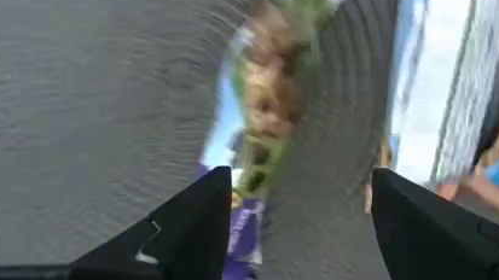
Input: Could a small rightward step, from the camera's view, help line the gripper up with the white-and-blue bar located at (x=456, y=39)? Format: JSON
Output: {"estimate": "yes"}
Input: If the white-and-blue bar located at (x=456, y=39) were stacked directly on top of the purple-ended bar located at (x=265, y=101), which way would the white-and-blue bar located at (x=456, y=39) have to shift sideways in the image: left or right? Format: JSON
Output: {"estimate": "left"}
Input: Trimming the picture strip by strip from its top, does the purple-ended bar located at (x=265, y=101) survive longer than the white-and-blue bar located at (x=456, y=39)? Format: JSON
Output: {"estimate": "yes"}
